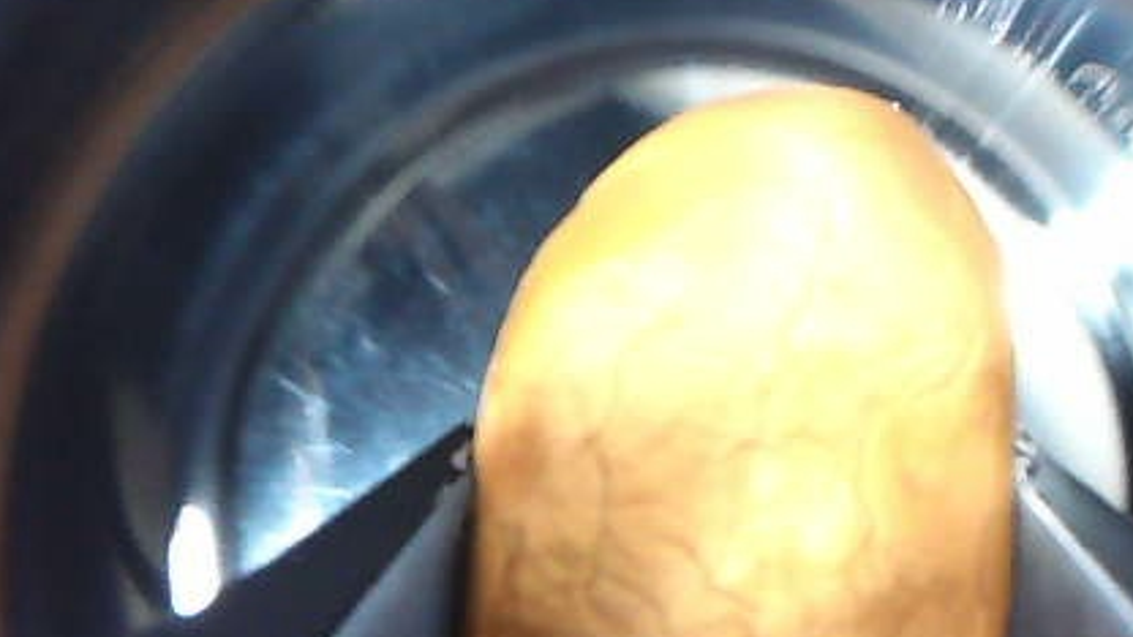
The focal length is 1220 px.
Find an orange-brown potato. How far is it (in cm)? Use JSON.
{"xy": [742, 453], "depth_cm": 9.5}
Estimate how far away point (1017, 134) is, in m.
0.170
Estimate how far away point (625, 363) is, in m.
0.098
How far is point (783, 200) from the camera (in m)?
0.103
